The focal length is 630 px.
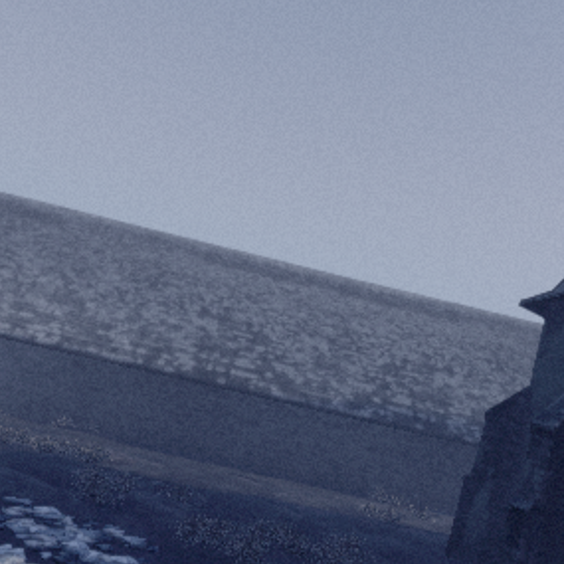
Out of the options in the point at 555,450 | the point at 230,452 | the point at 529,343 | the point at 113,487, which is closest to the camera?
the point at 555,450

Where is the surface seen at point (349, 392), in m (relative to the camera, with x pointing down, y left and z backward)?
(4.58, -2.72, -24.98)

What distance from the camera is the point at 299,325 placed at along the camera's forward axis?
1102 inches

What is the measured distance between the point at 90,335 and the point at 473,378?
1621 cm

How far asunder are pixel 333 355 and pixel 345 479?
5392 mm

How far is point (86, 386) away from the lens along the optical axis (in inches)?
944

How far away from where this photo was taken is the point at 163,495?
16275mm

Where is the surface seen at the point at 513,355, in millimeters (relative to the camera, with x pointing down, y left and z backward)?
(3589, -10894, -29242)

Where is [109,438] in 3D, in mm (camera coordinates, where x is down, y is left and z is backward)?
(5950, 6396, -23238)

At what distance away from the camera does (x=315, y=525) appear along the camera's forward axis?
54.8 feet

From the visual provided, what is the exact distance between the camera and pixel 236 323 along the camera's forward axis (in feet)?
89.0

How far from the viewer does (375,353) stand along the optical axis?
90.0 ft

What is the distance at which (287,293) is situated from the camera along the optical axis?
97.8 feet

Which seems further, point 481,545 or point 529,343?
point 529,343

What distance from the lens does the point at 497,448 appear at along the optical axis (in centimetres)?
1657

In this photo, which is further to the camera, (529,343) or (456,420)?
(529,343)

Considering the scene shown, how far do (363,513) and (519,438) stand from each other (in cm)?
564

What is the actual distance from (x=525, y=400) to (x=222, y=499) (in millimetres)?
8768

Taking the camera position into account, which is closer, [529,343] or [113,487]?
[113,487]

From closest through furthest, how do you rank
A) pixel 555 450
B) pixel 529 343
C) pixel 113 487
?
pixel 555 450 < pixel 113 487 < pixel 529 343

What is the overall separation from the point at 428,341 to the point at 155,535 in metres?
18.8

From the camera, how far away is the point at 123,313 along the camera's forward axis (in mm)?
26111

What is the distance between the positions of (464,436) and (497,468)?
26.2 ft
